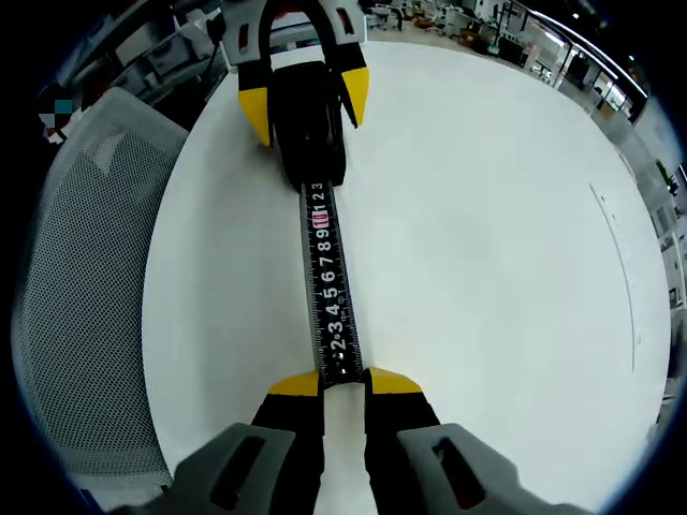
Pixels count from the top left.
1. How broad is the tape measure at pixel (333, 317) (centimeters)? Roughly is fine. Format: JSON
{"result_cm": 2}
2. i need the depth for the tape measure at pixel (333, 317)
Answer in centimeters. Roughly is fine. Format: JSON
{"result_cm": 12}
